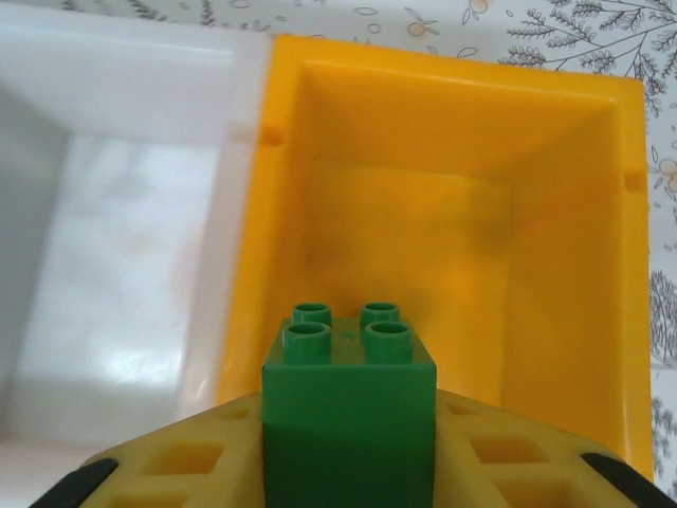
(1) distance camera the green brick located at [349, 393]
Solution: 7.3 cm
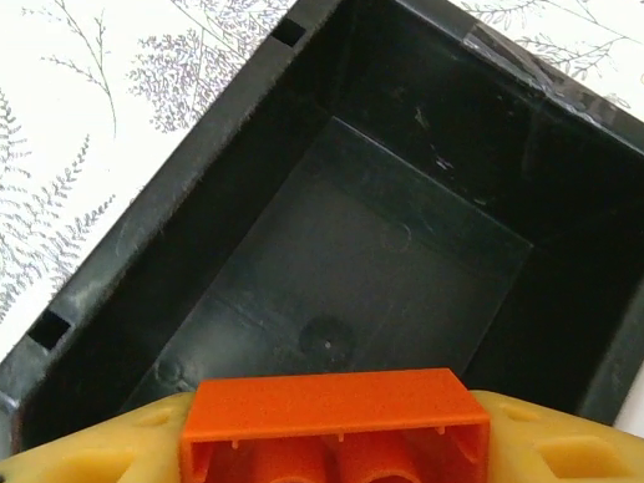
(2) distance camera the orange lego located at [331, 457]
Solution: 8.4 cm
